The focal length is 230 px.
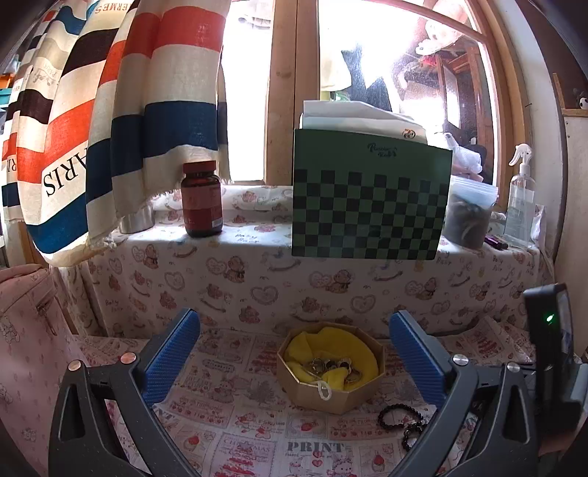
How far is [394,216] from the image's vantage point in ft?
0.717

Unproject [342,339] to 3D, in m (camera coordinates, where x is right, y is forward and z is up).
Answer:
(0.064, 0.269, -0.122)

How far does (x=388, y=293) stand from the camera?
11.15 inches

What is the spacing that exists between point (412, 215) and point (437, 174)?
0.054m

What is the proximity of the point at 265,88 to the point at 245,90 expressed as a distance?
0.043 metres

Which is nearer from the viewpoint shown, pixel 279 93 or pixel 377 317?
pixel 377 317

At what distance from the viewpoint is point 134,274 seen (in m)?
0.292

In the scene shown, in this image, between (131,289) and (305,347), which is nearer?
(305,347)

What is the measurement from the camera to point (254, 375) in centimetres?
24.5

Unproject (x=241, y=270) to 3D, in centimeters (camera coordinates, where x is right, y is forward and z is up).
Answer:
(-6.4, 27.8, -3.3)

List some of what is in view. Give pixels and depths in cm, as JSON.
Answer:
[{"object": "octagonal box", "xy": [331, 374], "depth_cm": 20.4}]

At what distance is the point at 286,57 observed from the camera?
31.7cm

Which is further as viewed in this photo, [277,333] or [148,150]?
[277,333]

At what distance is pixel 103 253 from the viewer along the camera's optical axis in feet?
0.940

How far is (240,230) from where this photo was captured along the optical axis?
12.42 inches

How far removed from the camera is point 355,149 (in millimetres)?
196

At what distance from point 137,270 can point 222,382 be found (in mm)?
210

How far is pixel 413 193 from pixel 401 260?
92 millimetres
